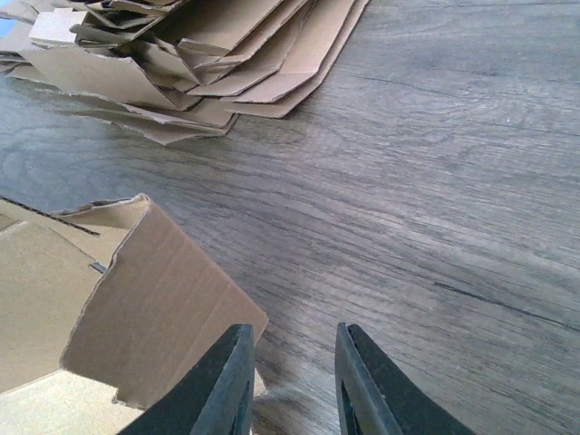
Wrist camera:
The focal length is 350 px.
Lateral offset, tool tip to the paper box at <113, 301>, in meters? 0.052 m left
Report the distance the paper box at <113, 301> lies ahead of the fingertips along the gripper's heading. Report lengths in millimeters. 9 mm
